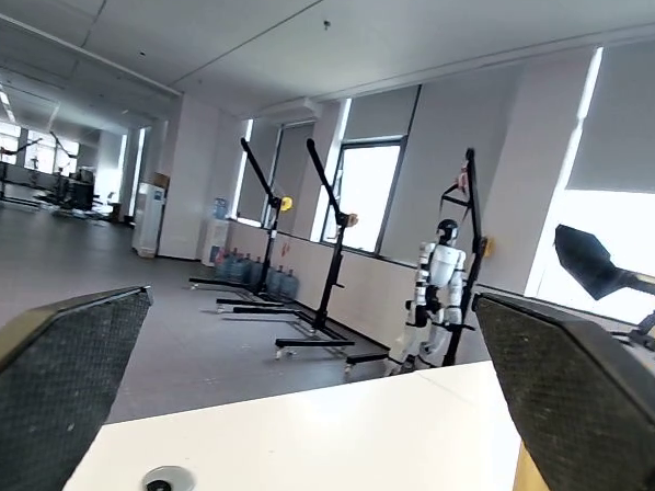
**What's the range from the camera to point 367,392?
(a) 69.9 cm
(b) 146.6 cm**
(a)

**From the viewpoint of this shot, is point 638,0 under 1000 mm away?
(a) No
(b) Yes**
(a)

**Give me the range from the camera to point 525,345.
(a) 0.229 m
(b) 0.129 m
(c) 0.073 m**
(c)

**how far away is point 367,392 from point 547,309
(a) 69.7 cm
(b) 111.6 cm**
(a)

